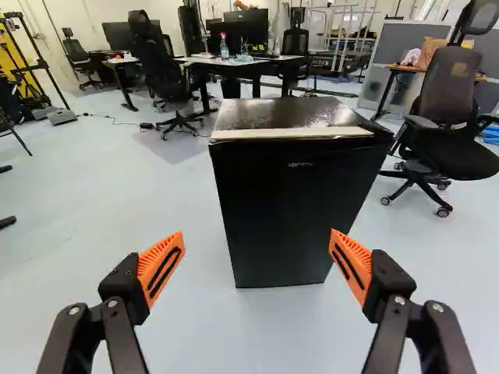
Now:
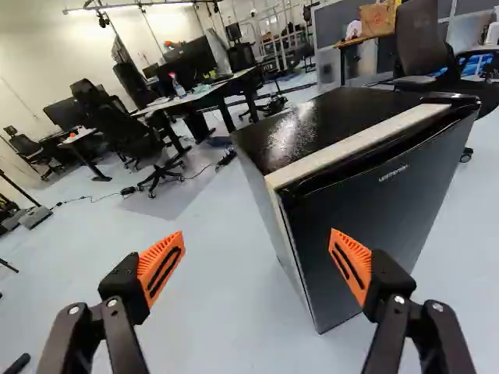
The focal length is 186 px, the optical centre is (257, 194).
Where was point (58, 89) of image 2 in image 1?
[122, 9]
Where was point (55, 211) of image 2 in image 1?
[80, 119]
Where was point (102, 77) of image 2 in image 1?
[163, 13]
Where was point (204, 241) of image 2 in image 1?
[187, 191]
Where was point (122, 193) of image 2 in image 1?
[141, 126]
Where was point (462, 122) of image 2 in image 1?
[374, 149]
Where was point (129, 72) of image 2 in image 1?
[190, 18]
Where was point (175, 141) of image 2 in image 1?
[205, 99]
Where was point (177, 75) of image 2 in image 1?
[227, 37]
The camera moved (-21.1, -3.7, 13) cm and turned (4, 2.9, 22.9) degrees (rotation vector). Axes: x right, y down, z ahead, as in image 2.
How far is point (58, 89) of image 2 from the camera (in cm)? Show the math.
Same point in image 1: (122, 9)
Lens distortion: too large to triangulate
Depth ~ 414.3 cm
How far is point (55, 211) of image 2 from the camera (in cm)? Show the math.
Same point in image 1: (80, 119)
Lens distortion: small
With the camera's turn undone = (80, 119) rotated by (-4, -2.9, -22.9) degrees = (50, 209)
Disparity in x = 50 - 55 = -5 px, too small to triangulate
Depth ~ 297.8 cm
